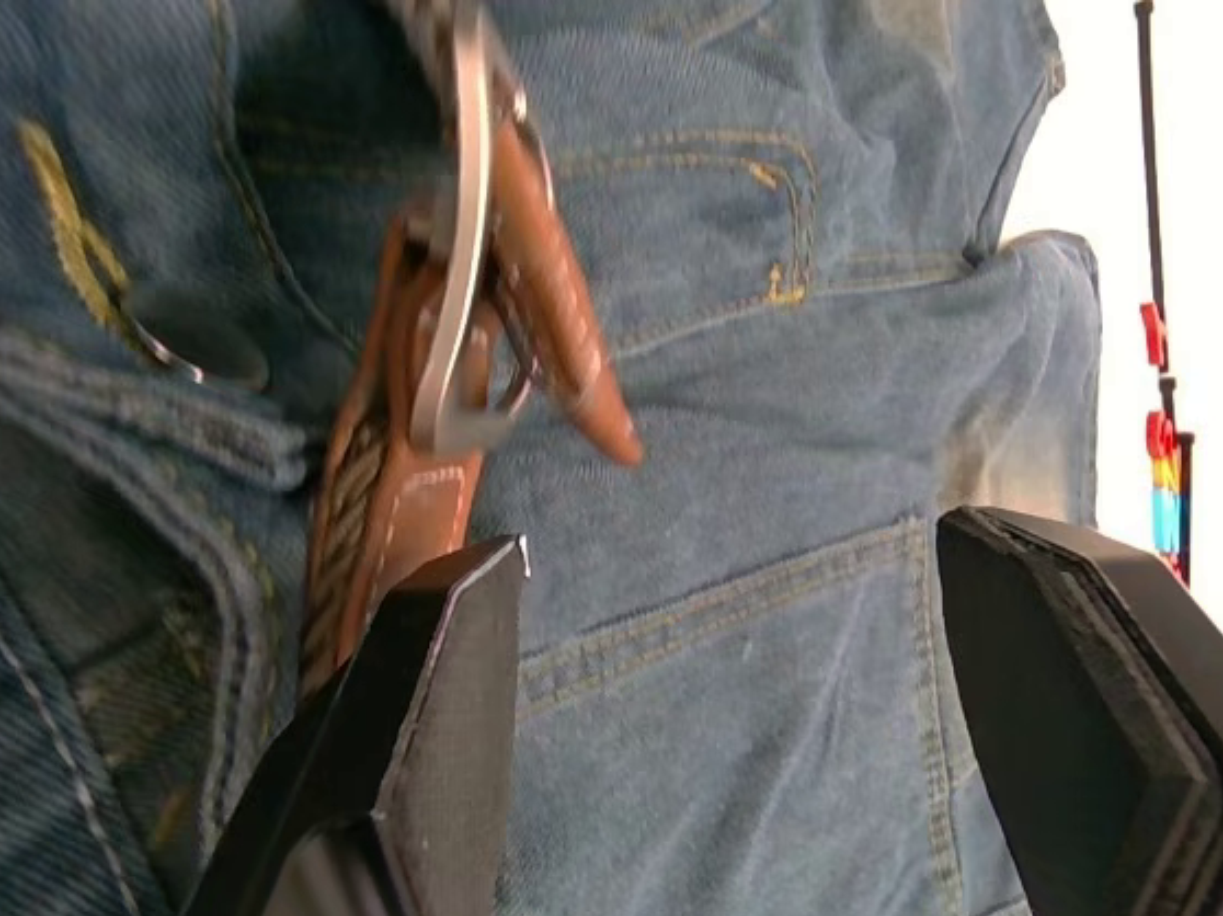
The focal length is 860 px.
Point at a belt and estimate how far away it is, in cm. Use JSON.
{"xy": [478, 264], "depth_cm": 9.9}
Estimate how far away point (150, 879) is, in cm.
10.6
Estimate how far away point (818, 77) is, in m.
0.251
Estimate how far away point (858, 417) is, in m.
0.255
